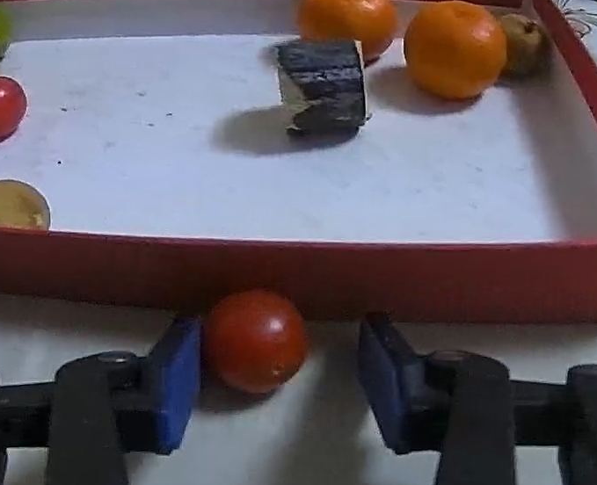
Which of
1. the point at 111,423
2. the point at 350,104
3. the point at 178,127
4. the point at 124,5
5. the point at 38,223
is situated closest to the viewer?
the point at 111,423

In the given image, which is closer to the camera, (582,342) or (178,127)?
(582,342)

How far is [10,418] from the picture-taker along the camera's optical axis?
89 millimetres

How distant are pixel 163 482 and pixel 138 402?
0.202 ft

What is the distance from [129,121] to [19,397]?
0.192 meters

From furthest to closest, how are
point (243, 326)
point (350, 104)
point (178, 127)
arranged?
point (178, 127), point (350, 104), point (243, 326)

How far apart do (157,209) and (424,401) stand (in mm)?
144

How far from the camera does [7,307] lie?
0.186m

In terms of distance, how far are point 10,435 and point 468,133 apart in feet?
0.676

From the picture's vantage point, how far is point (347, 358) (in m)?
0.172

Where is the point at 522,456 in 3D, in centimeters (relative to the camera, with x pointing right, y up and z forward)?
(4.9, -4.8, 13.4)

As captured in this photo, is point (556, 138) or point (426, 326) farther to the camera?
point (556, 138)

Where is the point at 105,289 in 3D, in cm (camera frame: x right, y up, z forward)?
(-5.4, -1.4, 17.9)

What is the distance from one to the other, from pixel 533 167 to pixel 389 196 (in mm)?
59

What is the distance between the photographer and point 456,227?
210 mm

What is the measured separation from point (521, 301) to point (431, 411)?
3.15 inches

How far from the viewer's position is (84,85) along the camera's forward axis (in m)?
0.290

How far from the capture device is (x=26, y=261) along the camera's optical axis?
17.3 cm

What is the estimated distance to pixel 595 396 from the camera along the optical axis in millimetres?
83

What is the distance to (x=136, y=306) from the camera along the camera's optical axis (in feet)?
0.604

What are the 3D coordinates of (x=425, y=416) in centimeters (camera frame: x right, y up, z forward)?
(2.0, -2.8, 10.0)

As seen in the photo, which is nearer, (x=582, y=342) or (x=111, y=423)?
(x=111, y=423)

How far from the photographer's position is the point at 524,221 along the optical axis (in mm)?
211
